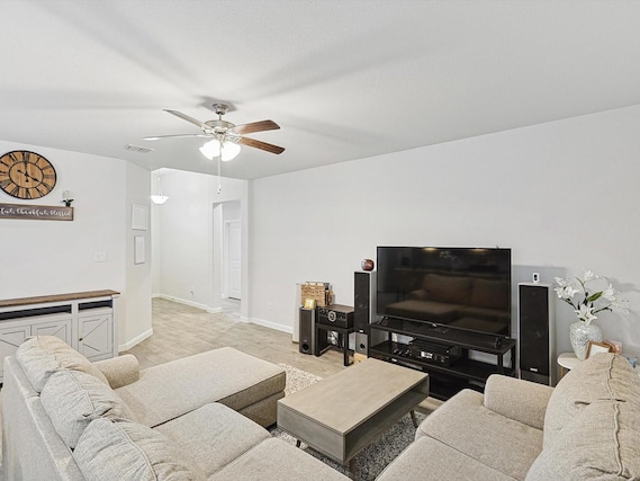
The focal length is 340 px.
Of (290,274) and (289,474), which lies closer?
(289,474)

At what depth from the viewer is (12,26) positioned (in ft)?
5.53

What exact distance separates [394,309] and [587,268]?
178cm

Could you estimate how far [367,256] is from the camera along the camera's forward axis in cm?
448

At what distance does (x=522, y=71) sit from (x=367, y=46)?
1062 mm

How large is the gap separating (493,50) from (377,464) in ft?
8.56

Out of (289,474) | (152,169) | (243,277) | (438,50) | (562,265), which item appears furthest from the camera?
(243,277)

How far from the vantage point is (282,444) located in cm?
176

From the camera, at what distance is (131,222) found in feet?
15.3

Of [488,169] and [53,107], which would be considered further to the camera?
[488,169]

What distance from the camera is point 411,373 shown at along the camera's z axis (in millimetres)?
2751

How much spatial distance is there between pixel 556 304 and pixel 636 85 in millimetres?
1805

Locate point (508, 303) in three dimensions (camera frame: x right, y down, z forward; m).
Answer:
(1.68, 0.56, 3.10)

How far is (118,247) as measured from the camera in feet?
14.8

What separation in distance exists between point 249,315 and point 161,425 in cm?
415

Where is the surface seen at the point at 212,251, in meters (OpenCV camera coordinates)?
(-2.21, 0.23, 6.97)

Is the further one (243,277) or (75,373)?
(243,277)

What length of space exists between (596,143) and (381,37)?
2334 millimetres

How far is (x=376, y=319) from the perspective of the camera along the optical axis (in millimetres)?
4111

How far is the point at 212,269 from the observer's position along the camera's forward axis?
6951mm

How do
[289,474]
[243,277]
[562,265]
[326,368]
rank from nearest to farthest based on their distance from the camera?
[289,474], [562,265], [326,368], [243,277]

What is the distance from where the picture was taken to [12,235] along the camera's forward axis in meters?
3.74

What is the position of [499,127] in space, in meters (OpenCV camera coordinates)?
(1.71, -1.07, 3.31)
